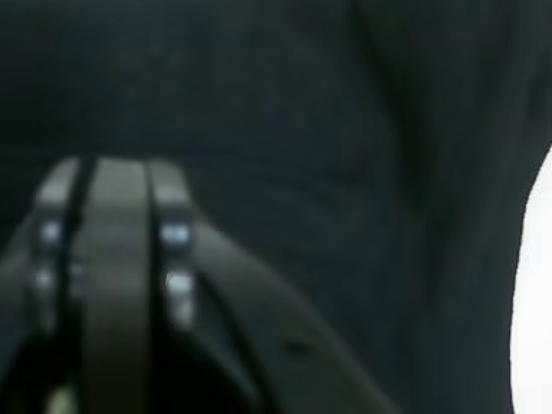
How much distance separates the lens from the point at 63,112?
7.20 inches

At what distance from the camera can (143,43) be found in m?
0.189

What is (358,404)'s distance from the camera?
0.077m

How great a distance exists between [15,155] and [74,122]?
0.63 inches

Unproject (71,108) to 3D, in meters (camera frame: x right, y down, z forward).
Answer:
(-0.048, -0.023, 0.183)

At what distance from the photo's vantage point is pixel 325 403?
7.7 centimetres

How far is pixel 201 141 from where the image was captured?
0.190 m

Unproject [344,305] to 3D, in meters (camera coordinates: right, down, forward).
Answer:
(0.015, 0.024, 0.192)

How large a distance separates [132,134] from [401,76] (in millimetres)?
69

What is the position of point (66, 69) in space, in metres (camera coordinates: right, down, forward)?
(-0.049, -0.032, 0.184)

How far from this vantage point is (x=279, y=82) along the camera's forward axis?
0.647ft

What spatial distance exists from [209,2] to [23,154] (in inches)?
2.26

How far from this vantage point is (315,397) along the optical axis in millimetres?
78

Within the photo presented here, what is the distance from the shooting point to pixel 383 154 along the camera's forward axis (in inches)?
7.98

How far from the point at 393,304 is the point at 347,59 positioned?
6.1cm

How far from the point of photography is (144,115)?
7.37 inches
